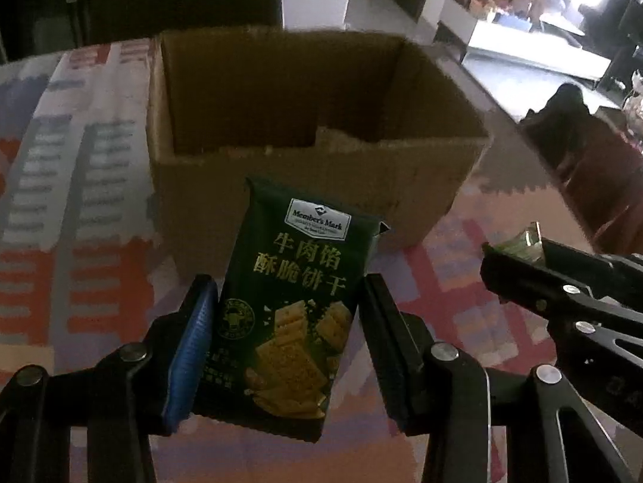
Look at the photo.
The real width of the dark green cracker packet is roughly 4.3 centimeters.
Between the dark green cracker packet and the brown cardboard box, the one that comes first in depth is the dark green cracker packet.
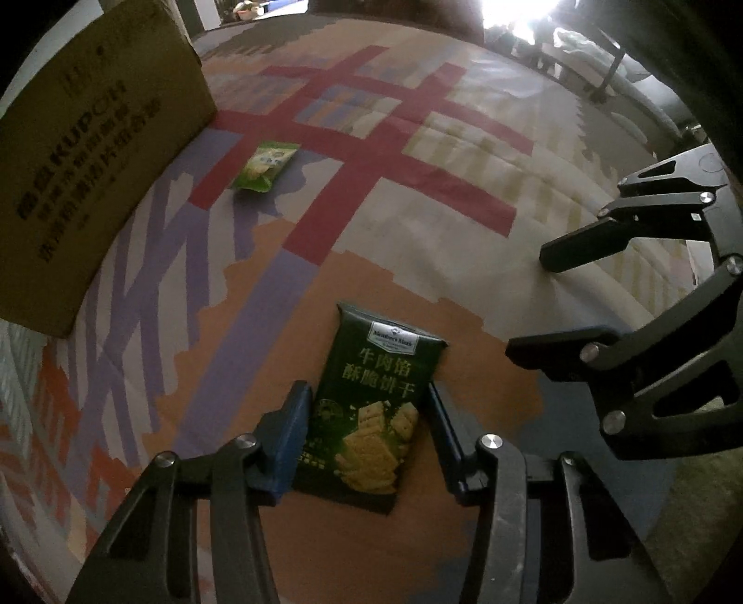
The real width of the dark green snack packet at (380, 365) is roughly 4.3 centimeters.
